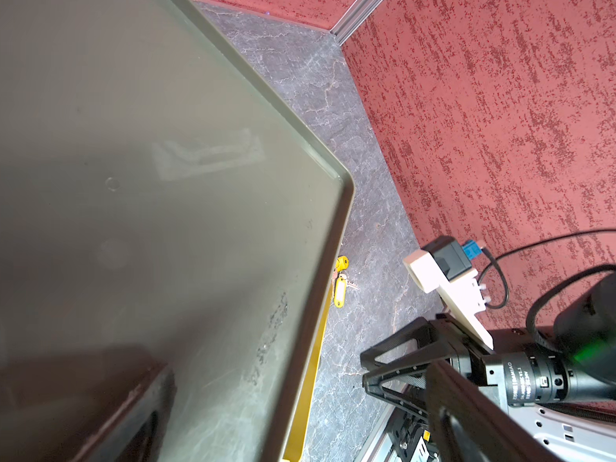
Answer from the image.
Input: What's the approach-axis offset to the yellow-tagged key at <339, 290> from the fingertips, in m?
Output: 0.297
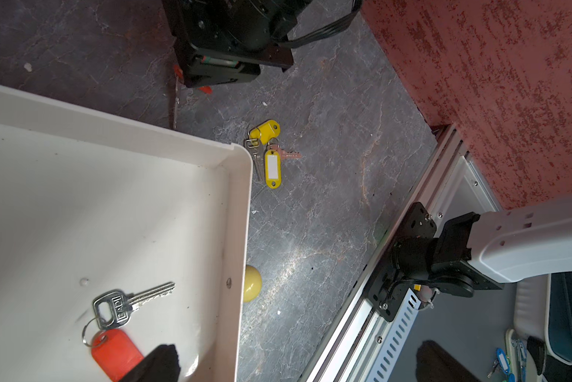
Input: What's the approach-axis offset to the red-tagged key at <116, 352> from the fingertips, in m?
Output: 0.056
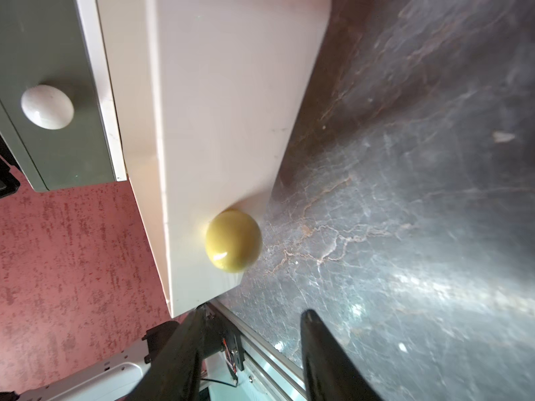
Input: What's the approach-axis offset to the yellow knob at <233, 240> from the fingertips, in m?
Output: 0.020
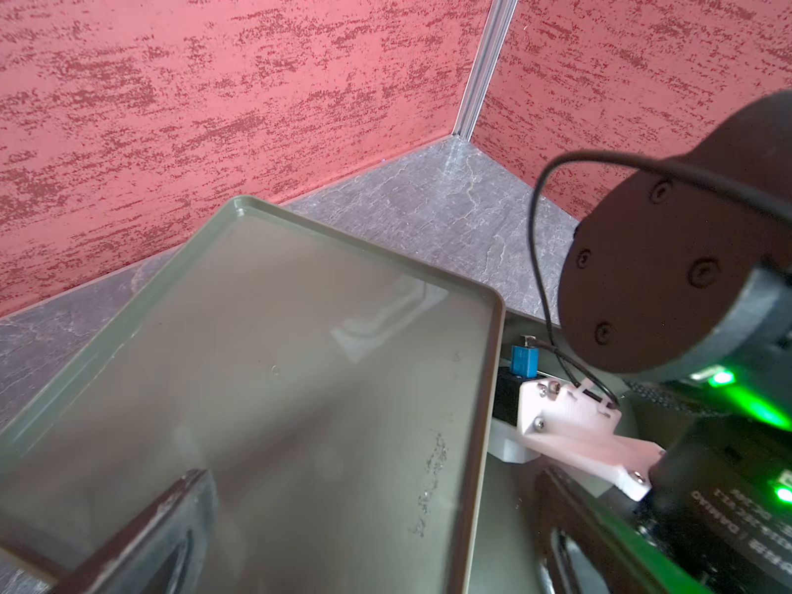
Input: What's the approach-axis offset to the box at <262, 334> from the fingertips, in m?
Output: 0.095
